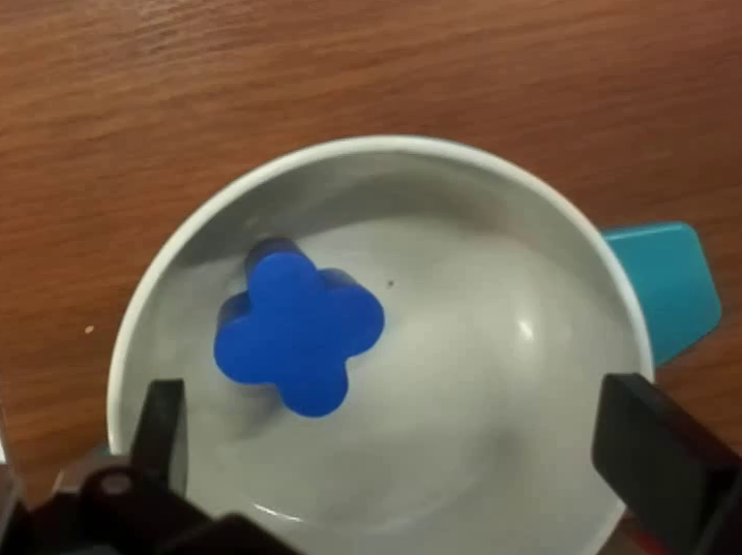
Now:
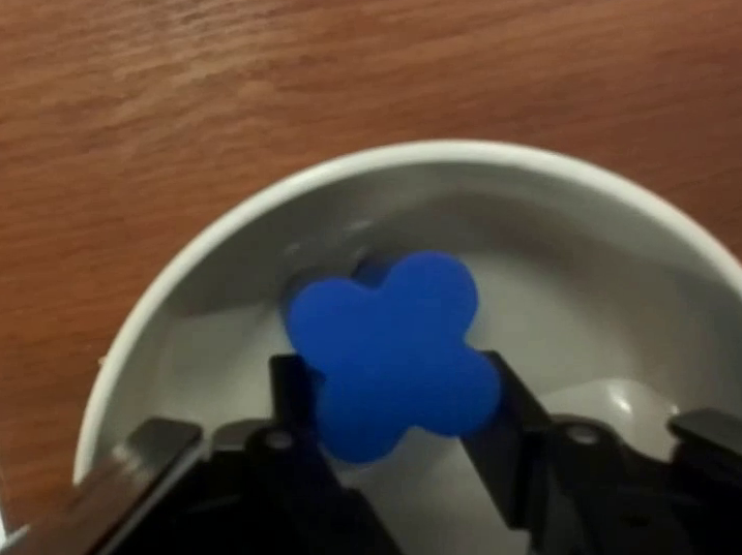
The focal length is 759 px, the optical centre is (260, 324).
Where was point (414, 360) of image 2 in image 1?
[333, 331]
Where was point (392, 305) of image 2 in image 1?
[316, 289]
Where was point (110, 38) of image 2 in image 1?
[91, 65]
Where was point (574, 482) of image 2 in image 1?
on the gripper
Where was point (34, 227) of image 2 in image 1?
[30, 221]
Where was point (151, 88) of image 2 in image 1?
[126, 107]
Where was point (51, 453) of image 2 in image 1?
[47, 405]
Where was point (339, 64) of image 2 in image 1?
[280, 88]
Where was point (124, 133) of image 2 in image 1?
[104, 144]
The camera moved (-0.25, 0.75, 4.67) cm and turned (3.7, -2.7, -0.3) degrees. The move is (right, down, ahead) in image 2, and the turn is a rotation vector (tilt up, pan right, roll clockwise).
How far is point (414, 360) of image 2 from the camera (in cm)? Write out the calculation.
Same point in image 1: (333, 331)
Lens distortion: small
With the camera's turn undone = (333, 331) rotated by (-3.7, 2.7, 0.3) degrees = (369, 381)
Parallax in x = 369 - 414 = -45 px
Pixels from centre = 369 - 260 = 109 px
Depth = (focal length · move right - pixels from centre · move ahead) / parallax = (759 · (-0.25) - 109 · 4.67) / (-45) = (-189.75 - 509.03) / (-45) = -698.78 / (-45) = 15.5 cm
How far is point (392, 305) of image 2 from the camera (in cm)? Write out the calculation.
Same point in image 1: (316, 289)
Lens distortion: small
With the camera's turn undone = (316, 289) rotated by (-3.7, 2.7, 0.3) degrees = (352, 338)
Parallax in x = 352 - 392 = -40 px
Pixels from centre = 352 - 260 = 92 px
Depth = (focal length · move right - pixels from centre · move ahead) / parallax = (759 · (-0.25) - 92 · 4.67) / (-40) = (-189.75 - 429.64) / (-40) = -619.39 / (-40) = 15.5 cm
